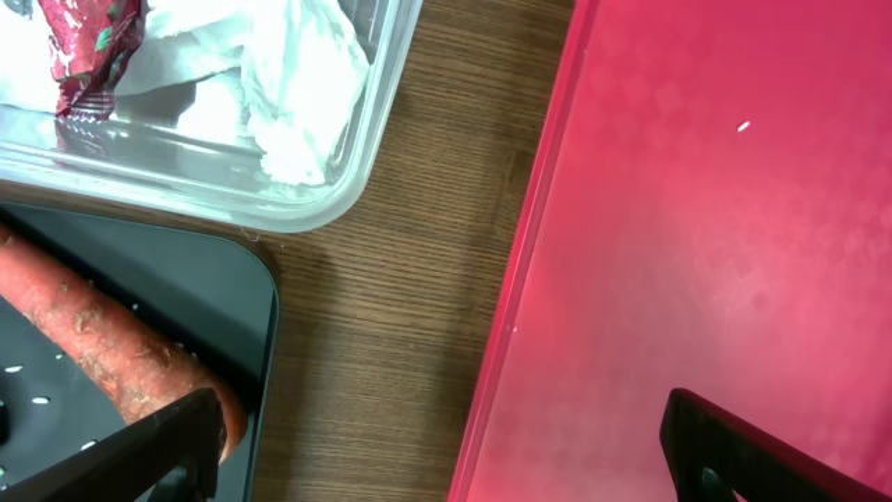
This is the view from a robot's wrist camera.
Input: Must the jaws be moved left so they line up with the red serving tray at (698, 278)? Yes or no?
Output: No.
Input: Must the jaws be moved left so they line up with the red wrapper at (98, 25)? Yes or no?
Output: Yes.
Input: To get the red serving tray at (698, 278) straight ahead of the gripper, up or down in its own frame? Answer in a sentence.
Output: For pointing at the red serving tray at (698, 278), the required vertical shift in the tool frame is down.
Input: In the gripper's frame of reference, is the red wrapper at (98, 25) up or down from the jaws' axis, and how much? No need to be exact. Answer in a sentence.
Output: The up/down move of the end effector in its own frame that lines it up with the red wrapper at (98, 25) is 3 inches up.
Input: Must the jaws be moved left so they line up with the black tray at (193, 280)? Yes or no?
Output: Yes.
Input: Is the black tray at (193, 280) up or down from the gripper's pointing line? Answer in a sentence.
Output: In the end effector's frame, the vertical direction toward the black tray at (193, 280) is down.
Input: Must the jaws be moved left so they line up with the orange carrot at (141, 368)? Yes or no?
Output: Yes.
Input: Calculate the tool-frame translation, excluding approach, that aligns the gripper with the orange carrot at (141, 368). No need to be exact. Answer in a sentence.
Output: The sideways and vertical offset from the gripper's axis to the orange carrot at (141, 368) is 5 inches to the left and 2 inches down.
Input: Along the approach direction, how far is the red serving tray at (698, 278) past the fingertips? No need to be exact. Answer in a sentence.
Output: To be level with the red serving tray at (698, 278), the gripper must still advance 5 inches.
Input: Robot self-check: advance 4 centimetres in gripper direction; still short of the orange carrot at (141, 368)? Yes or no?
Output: Yes.
